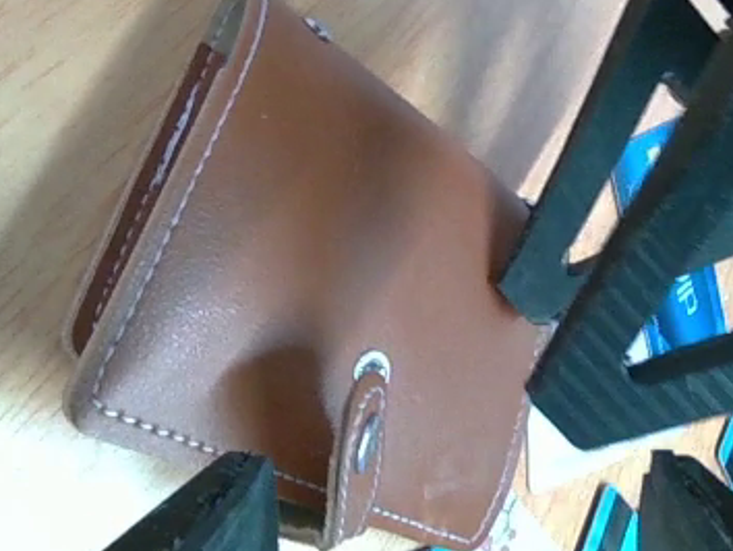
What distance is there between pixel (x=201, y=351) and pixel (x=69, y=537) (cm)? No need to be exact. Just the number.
4
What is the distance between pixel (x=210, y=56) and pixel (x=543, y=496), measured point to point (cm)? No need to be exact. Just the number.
14
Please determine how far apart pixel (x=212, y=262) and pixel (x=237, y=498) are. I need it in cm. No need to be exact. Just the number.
5
